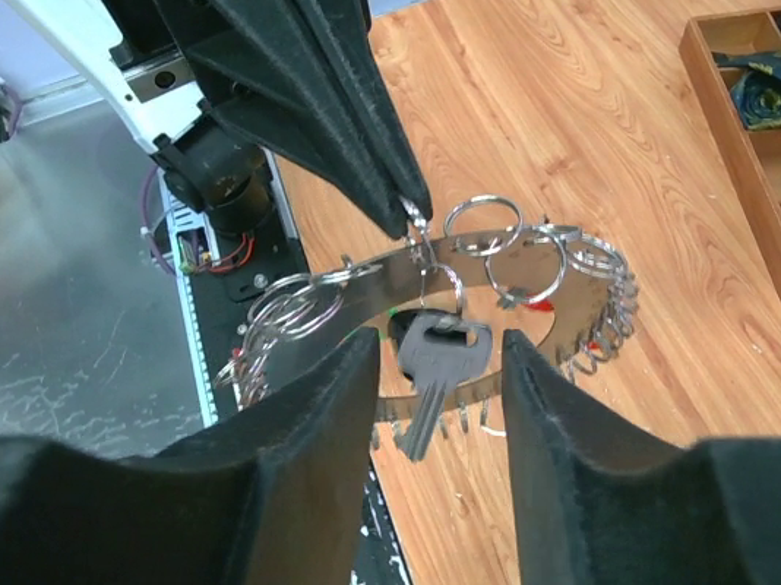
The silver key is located 0.5 in from the end effector's fingertips.
